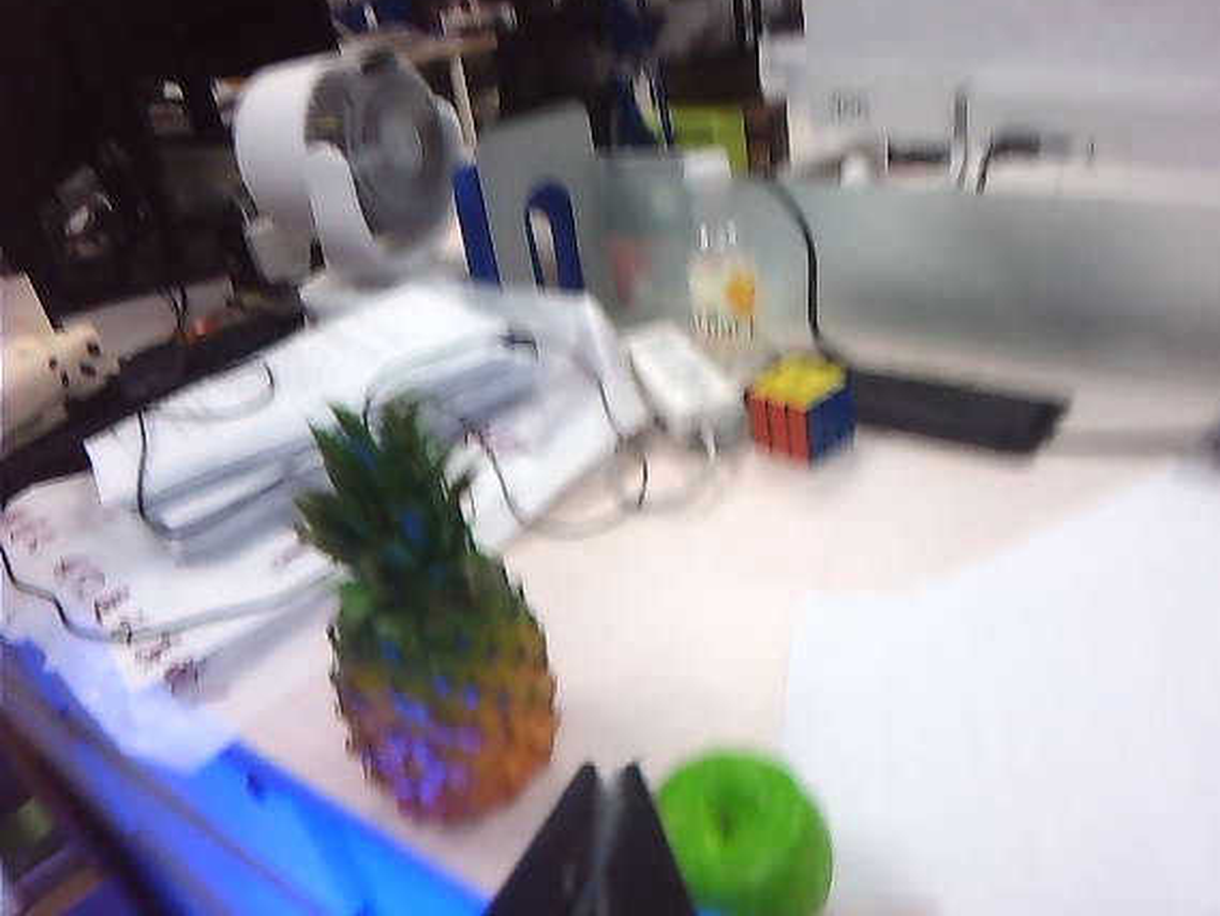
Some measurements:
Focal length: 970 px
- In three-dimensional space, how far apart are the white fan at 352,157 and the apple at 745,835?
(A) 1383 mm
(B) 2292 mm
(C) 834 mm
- C
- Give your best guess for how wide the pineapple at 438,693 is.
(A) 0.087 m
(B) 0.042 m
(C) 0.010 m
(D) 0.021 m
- A
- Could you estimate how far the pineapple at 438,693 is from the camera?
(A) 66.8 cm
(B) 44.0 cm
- B
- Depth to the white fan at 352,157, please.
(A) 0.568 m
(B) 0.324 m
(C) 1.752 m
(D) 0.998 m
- D
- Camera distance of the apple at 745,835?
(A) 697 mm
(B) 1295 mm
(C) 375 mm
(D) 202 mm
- C
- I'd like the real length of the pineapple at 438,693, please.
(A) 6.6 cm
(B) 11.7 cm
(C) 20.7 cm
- C
